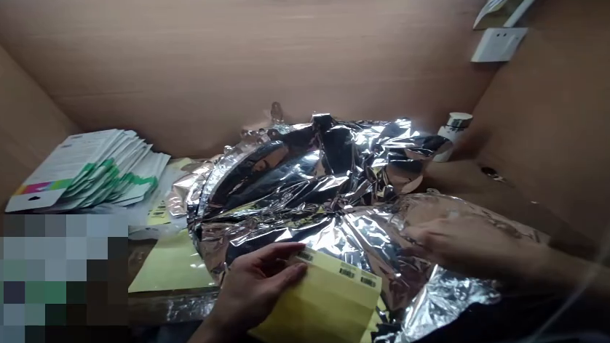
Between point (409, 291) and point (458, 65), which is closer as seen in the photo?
point (409, 291)

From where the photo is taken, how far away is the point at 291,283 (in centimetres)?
28.5

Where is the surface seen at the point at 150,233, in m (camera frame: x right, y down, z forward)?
(-0.330, 0.176, 0.497)

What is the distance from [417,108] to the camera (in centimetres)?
65.3

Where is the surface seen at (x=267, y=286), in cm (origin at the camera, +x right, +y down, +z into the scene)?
(-4.3, 17.5, 25.7)

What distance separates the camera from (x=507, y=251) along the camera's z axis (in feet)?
0.771

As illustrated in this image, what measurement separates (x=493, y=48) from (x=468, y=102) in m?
0.171

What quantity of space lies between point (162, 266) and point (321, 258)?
12.22 inches

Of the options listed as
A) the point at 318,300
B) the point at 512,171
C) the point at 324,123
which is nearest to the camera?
the point at 318,300

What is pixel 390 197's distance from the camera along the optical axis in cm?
55.0

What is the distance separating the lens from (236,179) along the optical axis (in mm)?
433

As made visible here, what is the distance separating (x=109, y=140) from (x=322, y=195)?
0.559m

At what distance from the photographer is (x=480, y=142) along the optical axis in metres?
0.675

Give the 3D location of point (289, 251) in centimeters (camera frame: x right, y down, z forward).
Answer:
(-2.1, 14.3, 30.6)

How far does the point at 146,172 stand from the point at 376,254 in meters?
0.668

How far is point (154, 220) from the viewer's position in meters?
0.535

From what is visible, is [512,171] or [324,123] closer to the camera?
[324,123]

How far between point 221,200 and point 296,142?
0.226 meters

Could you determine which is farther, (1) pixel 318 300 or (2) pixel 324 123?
(2) pixel 324 123

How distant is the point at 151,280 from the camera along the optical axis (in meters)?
0.399

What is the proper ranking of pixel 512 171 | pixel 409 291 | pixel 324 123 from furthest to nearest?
pixel 512 171, pixel 324 123, pixel 409 291

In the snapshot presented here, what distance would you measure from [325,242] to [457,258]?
0.246 meters

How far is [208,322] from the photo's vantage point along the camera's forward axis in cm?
23.7
